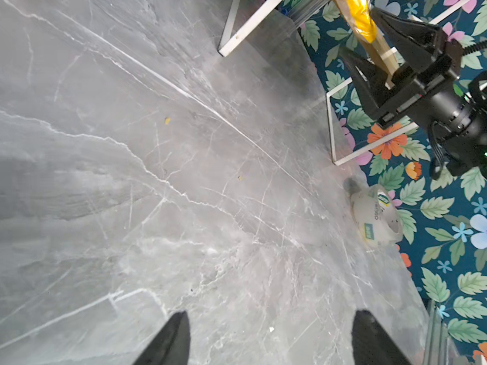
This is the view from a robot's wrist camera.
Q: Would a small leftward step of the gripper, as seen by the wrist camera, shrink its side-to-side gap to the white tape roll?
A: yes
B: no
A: B
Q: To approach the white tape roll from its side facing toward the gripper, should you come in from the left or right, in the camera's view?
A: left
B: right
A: A
